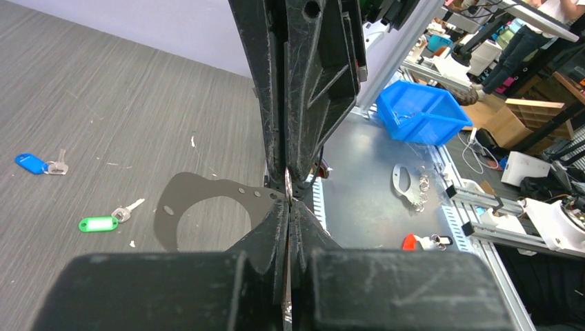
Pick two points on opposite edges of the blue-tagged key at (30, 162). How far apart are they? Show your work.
Real span ≈ 4.8 cm
Edges: (17, 155), (44, 170)
Span in the image = √((44 - 17)² + (170 - 155)²) = 31 px
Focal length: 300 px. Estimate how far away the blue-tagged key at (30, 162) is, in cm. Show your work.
Depth = focal length × real span / span in the image = 300 × 4.8 / 31 = 46.5 cm
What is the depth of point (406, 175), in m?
0.777
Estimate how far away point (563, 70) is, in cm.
297.8
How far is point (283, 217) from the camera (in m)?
0.111
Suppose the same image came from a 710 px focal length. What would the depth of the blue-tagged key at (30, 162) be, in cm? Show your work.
Depth = focal length × real span / span in the image = 710 × 4.8 / 31 = 109.9 cm
